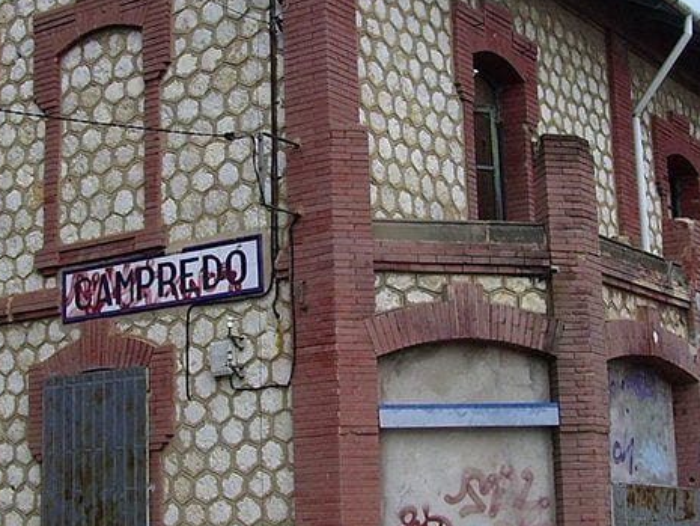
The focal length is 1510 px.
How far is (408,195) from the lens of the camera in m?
12.8

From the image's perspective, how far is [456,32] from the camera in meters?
13.8

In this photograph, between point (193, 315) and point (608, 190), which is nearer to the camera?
point (193, 315)

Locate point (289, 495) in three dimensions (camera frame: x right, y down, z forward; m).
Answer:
(-0.47, 1.80, 11.73)

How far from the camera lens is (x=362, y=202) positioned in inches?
474

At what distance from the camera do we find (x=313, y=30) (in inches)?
479

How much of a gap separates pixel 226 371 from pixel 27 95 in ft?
12.4

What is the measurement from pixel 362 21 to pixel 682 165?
712 centimetres

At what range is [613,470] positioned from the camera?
13.5 m

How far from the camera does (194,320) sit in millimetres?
12509

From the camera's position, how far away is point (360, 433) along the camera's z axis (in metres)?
11.7

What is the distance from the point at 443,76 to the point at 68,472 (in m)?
4.82

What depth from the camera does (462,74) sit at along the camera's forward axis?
13.8 meters

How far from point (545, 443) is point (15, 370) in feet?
15.8

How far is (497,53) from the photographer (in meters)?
14.3

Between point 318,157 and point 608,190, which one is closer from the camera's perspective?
point 318,157

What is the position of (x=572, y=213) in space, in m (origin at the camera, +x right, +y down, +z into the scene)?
(1.89, -0.42, 12.92)

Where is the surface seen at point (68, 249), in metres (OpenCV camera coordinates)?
(-2.51, -0.12, 13.43)

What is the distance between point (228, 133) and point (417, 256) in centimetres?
189

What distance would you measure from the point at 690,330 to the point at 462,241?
377cm
